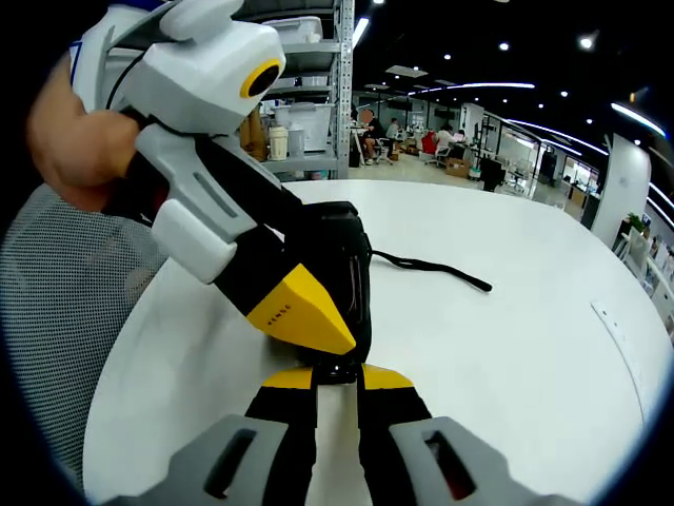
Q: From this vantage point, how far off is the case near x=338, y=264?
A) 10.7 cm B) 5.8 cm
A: A)
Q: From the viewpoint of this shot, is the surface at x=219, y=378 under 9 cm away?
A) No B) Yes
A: A)
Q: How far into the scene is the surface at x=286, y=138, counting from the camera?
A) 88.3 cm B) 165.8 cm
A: A)
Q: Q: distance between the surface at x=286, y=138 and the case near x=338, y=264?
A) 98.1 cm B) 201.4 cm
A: A)
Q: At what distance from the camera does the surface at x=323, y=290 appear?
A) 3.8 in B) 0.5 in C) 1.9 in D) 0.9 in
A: A)
